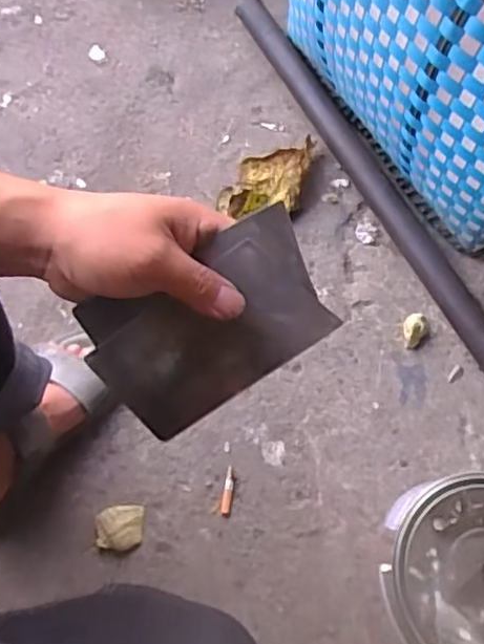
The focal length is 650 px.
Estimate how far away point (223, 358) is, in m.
0.37
